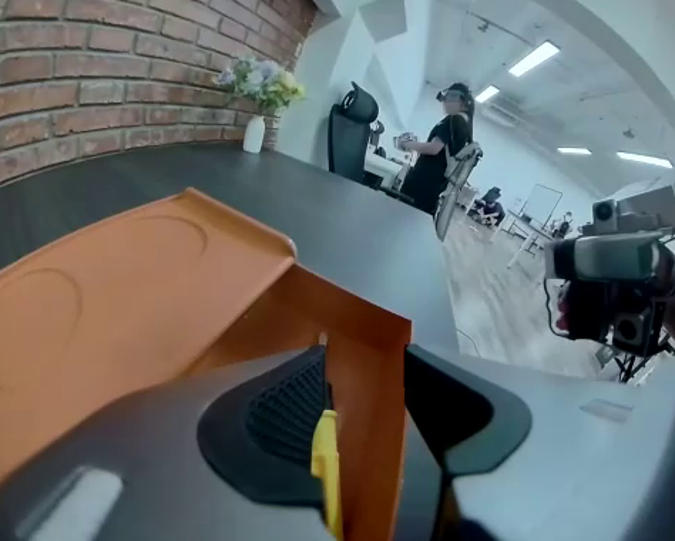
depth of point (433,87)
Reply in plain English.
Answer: Along the camera's viewing axis, point (433,87) is 3.213 m out.
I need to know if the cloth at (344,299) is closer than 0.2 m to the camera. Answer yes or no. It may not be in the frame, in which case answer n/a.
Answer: n/a
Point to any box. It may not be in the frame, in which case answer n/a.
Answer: (366,434)
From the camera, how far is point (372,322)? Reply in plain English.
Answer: Point (372,322) lies at roughly 0.189 m from the camera.
